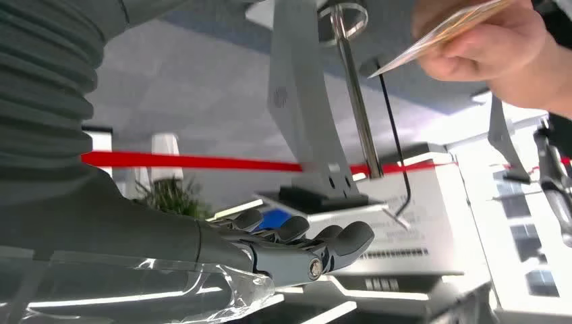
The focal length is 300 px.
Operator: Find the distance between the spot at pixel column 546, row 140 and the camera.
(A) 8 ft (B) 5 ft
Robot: (B)
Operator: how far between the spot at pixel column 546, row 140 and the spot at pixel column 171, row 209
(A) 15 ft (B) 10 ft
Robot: (B)
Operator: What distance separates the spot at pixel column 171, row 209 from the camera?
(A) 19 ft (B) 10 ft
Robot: (B)
